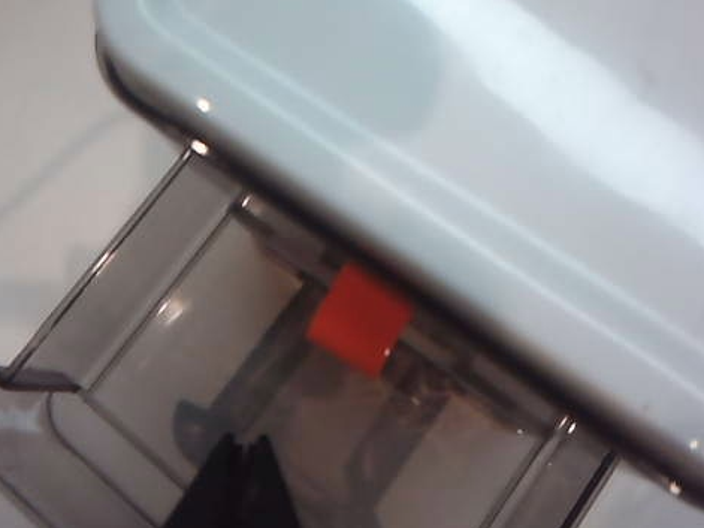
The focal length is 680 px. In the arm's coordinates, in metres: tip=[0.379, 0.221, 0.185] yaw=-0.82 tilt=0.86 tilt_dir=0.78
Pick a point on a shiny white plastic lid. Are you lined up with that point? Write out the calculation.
Shiny white plastic lid: pixel (496, 56)
Where the gripper would land if it went straight down: (303, 437)
Gap right in the image ~ 0.039 m
Gap up in the image ~ 0.064 m
Image right, in the arm's axes = (cos(yaw), sin(yaw)) = (cos(-0.82), sin(-0.82)) = (0.682, -0.731)
Image up, in the arm's axes = (-sin(yaw), cos(yaw)) = (0.731, 0.682)
Move = gap right * image right + gap up * image up = 0.039 * (0.682, -0.731) + 0.064 * (0.731, 0.682) = (0.073, 0.015) m
Target = tip + move = (0.379, 0.221) + (0.073, 0.015) = (0.452, 0.236) m
Distance to move = sqrt(0.073**2 + 0.015**2) = 0.075 m
Lined up (within 0.02 m)? 0.075 >= 0.02, so no
